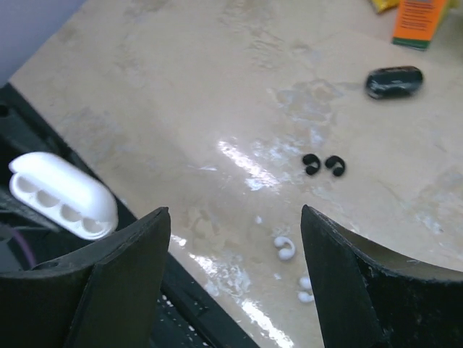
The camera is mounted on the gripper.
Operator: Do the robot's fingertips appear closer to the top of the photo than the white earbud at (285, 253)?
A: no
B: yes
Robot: B
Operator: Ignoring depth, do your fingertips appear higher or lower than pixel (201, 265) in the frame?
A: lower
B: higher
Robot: B
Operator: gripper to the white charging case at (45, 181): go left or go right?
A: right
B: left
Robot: B
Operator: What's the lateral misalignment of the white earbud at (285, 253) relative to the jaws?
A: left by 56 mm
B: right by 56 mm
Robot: B
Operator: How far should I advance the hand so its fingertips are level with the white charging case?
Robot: 16 mm
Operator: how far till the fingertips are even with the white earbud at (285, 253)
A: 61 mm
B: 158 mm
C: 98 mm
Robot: A
